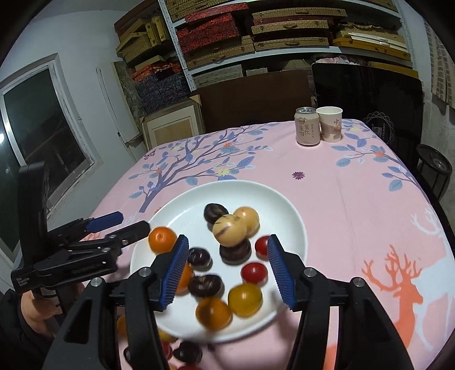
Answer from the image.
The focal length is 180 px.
- If the dark round fruit at (214, 212) were picked up and set down at the white plate at (287, 205), which way would it have moved across the image: left or right?
- right
- Looking at this image, is the pale yellow fruit at (230, 230) narrow enough for a gripper whose fingers open to 30 millimetres?
- no
- Going from the pale yellow fruit at (230, 230) to the white plate at (287, 205), what are the camera-frame left/right, up/down and forward/back distances? A rough figure will do.
- right: 81 millimetres, then up: 30 millimetres, then forward: 27 millimetres
